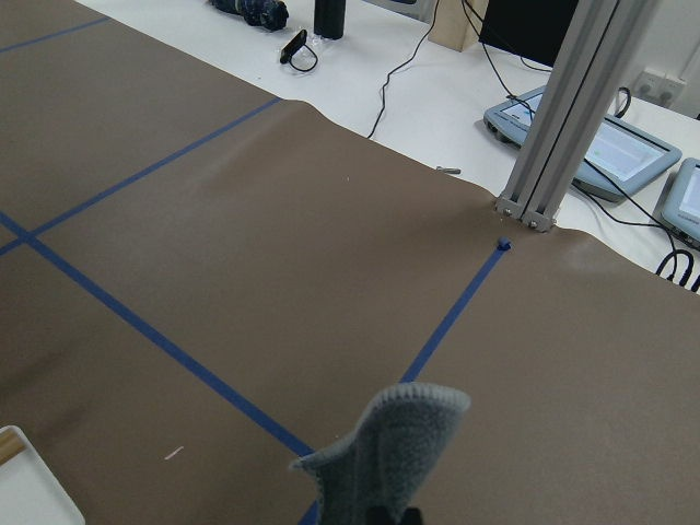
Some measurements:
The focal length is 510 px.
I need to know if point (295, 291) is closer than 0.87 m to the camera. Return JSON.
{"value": true}
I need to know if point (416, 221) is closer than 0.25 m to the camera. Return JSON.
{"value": false}
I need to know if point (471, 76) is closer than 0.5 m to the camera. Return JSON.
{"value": false}
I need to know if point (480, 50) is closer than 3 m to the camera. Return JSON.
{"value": true}
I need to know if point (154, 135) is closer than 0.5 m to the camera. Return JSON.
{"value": false}
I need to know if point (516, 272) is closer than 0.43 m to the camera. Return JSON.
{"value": false}
